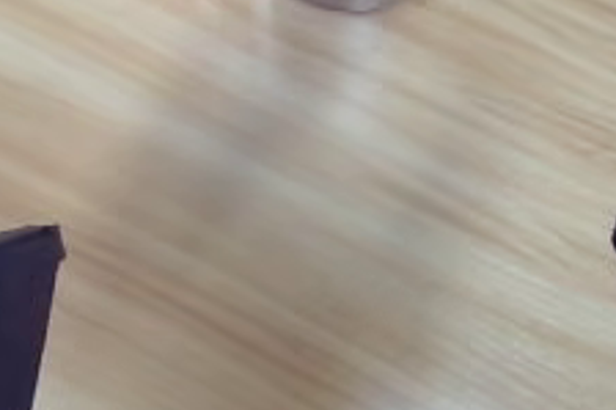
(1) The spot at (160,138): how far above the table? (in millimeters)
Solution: 0
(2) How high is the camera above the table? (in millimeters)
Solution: 246
